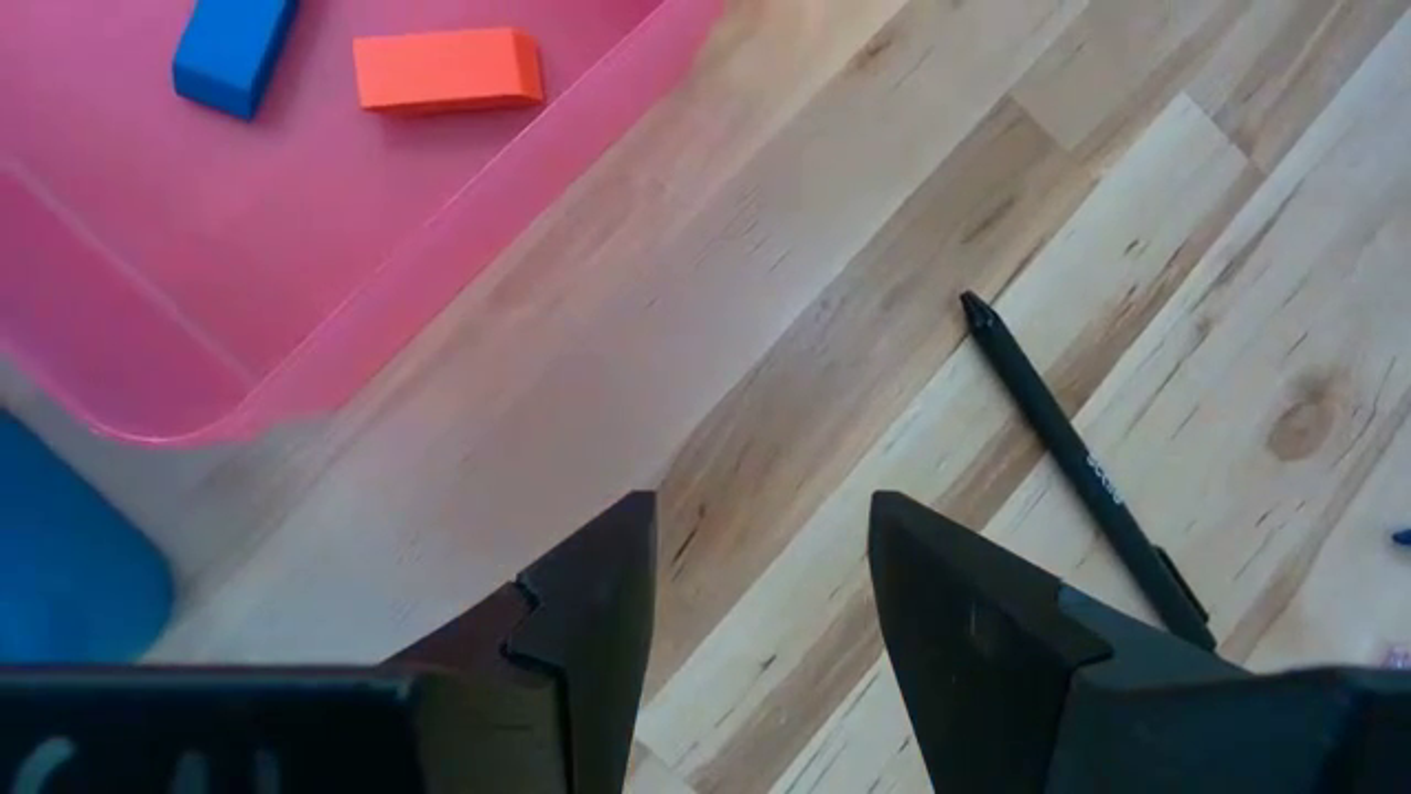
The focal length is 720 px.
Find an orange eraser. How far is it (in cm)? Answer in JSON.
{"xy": [464, 69], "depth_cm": 19.8}
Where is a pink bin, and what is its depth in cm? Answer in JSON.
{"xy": [237, 254], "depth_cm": 19.5}
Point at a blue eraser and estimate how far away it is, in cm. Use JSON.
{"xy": [203, 65], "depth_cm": 18.7}
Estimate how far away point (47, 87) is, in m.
0.19
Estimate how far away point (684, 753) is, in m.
0.20
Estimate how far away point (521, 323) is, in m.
0.20
